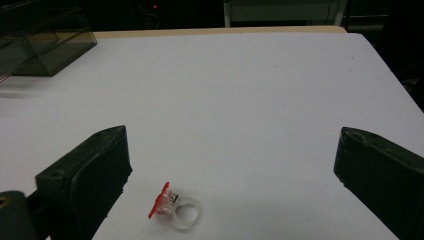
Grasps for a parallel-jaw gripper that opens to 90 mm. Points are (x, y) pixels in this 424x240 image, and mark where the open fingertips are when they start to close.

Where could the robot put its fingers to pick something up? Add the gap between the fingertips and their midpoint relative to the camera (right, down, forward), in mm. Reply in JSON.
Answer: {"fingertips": [[149, 200], [189, 221]], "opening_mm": 38, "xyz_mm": [-32, 68, 163]}

